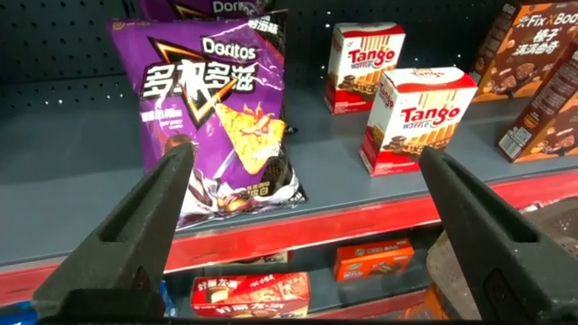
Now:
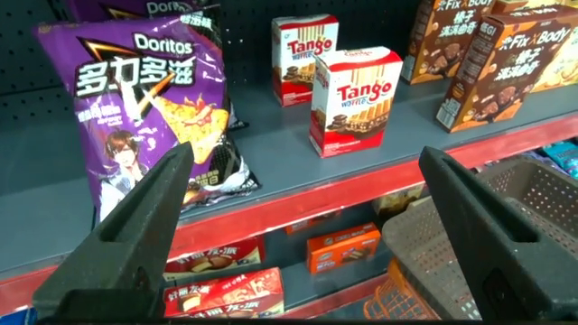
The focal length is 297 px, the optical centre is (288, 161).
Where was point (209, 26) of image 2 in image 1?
[275, 32]
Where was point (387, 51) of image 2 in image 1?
[461, 74]
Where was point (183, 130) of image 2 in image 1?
[240, 139]
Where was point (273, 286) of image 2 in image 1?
[300, 291]
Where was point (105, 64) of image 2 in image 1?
[172, 67]
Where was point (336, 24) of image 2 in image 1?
[402, 36]
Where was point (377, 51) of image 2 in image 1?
[448, 73]
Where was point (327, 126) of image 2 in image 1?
[383, 146]
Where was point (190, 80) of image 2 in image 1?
[250, 87]
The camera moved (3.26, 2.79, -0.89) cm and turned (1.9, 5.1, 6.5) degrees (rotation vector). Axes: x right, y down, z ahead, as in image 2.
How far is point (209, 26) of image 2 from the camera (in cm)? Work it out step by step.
In image 1: (275, 32)
Lens distortion: small
Corrected for the turn = (275, 32) rotated by (-1.9, -5.1, -6.5) degrees = (235, 46)
Disparity in x = 235 - 209 = 26 px
Pixels from centre = 235 - 288 = -53 px
Depth = (focal length · move right - pixels from centre · move ahead) / disparity = (297 · 3.26 - (-53) · (-0.89)) / 26 = (968.22 - 47.17) / 26 = 921.05 / 26 = 35.4 cm
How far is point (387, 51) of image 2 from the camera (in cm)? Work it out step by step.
In image 1: (461, 74)
Lens distortion: small
Corrected for the turn = (461, 74) rotated by (-1.9, -5.1, -6.5) degrees = (416, 72)
Disparity in x = 416 - 387 = 29 px
Pixels from centre = 416 - 288 = 128 px
Depth = (focal length · move right - pixels from centre · move ahead) / disparity = (297 · 3.26 - 128 · (-0.89)) / 29 = (968.22 - (-113.92)) / 29 = 1082.14 / 29 = 37.3 cm
